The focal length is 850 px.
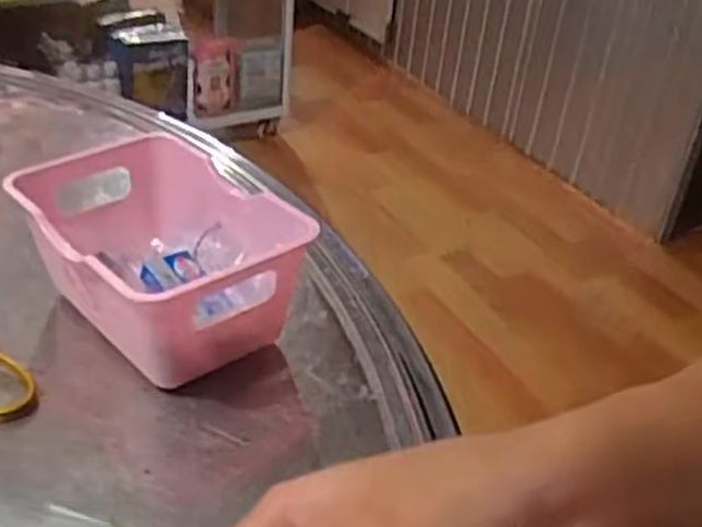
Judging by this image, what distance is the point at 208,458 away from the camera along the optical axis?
373mm

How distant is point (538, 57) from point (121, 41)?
139.3 centimetres

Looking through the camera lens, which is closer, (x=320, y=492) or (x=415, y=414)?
(x=320, y=492)

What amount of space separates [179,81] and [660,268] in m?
1.215

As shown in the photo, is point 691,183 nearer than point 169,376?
No

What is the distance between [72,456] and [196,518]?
0.067 meters

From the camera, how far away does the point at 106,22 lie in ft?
6.938

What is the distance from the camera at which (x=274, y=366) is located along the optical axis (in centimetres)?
42.8

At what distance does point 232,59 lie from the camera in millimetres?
2183

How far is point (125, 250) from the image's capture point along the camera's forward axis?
492 millimetres

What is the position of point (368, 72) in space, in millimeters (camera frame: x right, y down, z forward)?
(47, -617, 2835)

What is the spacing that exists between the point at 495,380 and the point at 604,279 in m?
0.321

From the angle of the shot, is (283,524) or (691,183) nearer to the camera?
(283,524)

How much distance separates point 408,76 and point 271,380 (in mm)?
2552

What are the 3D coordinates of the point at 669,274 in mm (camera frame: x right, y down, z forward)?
(659, 29, 1859)

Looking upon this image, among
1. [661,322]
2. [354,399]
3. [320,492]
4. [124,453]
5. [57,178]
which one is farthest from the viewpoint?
[661,322]

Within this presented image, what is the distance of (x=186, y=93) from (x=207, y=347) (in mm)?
1880

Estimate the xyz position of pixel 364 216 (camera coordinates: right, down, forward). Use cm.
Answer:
(2.7, -11.5, 214.5)

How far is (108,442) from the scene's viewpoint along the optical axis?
14.83 inches

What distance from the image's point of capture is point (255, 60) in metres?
2.253

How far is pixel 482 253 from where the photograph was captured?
1954 mm

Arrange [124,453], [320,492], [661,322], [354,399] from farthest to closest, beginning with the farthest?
1. [661,322]
2. [354,399]
3. [124,453]
4. [320,492]

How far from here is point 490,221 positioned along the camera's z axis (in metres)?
2.095
